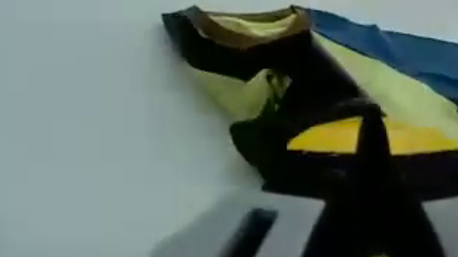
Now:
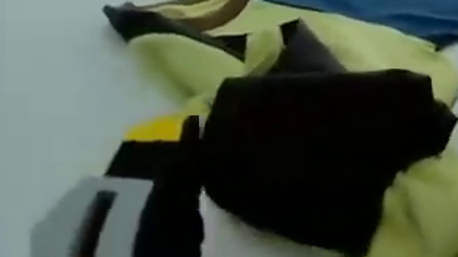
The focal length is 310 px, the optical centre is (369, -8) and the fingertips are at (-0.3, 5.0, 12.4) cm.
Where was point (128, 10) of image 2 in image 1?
[191, 16]
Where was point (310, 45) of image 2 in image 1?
[354, 87]
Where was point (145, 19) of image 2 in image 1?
[204, 28]
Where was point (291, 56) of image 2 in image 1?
[335, 93]
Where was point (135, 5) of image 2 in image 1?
[200, 9]
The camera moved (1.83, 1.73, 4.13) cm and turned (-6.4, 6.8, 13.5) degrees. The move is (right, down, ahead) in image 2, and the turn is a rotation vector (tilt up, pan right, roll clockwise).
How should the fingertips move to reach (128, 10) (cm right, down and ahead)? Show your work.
Same point in image 1: (191, 16)
Lens distortion: too large to triangulate
Estimated depth ≈ 19.6 cm
Right of the camera ≈ -19.8 cm
Down from the camera ≈ 1.5 cm
From the fingertips = (right, down, depth) - fingertips = (-19.8, 1.5, 19.6) - (-0.3, 5.0, 12.4) = (-19.5, -3.5, 7.2) cm
Between the fingers? no
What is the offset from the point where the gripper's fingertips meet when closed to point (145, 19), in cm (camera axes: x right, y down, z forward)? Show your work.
Same point in image 1: (204, 28)
Lens distortion: too large to triangulate
Estimated depth ≈ 19.2 cm
Right of the camera ≈ -17.2 cm
Down from the camera ≈ 2.1 cm
From the fingertips = (right, down, depth) - fingertips = (-17.2, 2.1, 19.2) - (-0.3, 5.0, 12.4) = (-16.9, -2.9, 6.8) cm
Between the fingers? no
